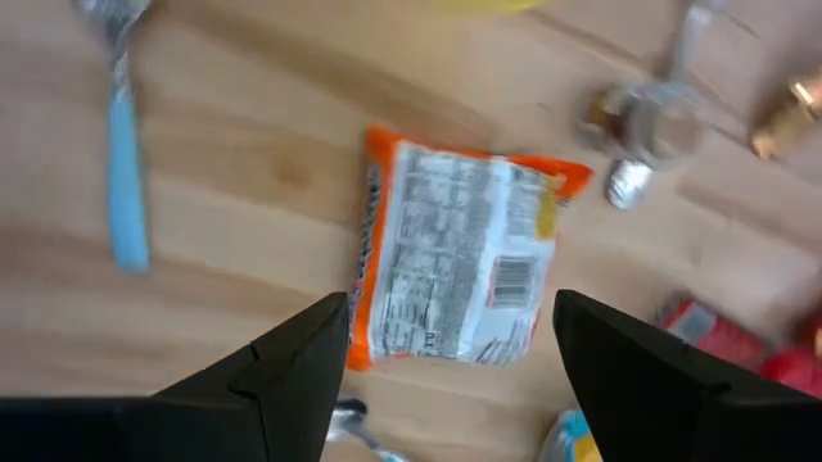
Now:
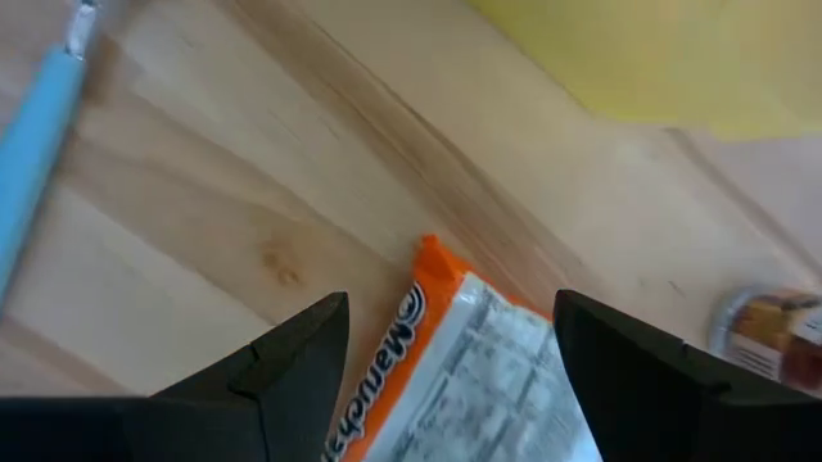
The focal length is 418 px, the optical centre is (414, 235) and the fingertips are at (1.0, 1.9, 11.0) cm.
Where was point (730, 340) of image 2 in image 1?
[583, 128]
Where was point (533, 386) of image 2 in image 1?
[459, 192]
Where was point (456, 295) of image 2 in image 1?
[397, 156]
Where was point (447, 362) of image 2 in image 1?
[403, 196]
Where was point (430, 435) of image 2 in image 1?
[409, 240]
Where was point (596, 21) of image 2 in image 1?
out of view
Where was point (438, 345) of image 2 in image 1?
[396, 189]
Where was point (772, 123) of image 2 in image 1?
out of view
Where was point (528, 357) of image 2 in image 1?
[449, 177]
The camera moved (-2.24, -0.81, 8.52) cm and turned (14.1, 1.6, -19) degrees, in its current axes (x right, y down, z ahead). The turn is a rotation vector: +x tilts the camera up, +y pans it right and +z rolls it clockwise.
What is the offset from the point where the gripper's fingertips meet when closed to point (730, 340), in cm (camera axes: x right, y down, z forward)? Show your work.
In image 1: (583, 128)
Lens distortion: small
Corrected for the turn = (583, 128) rotated by (-14.1, -1.6, 19) degrees = (575, 289)
Disparity in x = 575 - 730 = -155 px
Pixels from centre = 575 - 414 = 161 px
Depth = (focal length · move right - pixels from centre · move ahead) / disparity = (418 · (-2.24) - 161 · 8.52) / (-155) = (-936.32 - 1371.72) / (-155) = -2308.04 / (-155) = 14.9 cm
Right of the camera = (x - centre x) · depth / focal length = (730 - 414) · 14.9 / 418 = 11.3 cm
Down from the camera = (y - centre y) · depth / focal length = (340 - 235) · 14.9 / 418 = 3.7 cm
From the fingertips = (right, down, depth) - fingertips = (11.3, 3.7, 14.9) - (1.0, 1.9, 11.0) = (10.3, 1.8, 3.9) cm
Would the fingertips close on that exact spot? no
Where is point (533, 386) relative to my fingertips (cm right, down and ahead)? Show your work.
In image 1: (459, 192)
Lens distortion: small
Corrected for the turn = (459, 192) rotated by (-14.1, -1.6, 19) degrees = (442, 309)
Disparity in x = 442 - 533 = -91 px
Pixels from centre = 442 - 414 = 28 px
Depth = (focal length · move right - pixels from centre · move ahead) / disparity = (418 · (-2.24) - 28 · 8.52) / (-91) = (-936.32 - 238.56) / (-91) = -1174.88 / (-91) = 12.9 cm
Right of the camera = (x - centre x) · depth / focal length = (533 - 414) · 12.9 / 418 = 3.7 cm
Down from the camera = (y - centre y) · depth / focal length = (386 - 235) · 12.9 / 418 = 4.7 cm
From the fingertips = (right, down, depth) - fingertips = (3.7, 4.7, 12.9) - (1.0, 1.9, 11.0) = (2.7, 2.8, 1.9) cm
Would the fingertips close on that exact spot? no
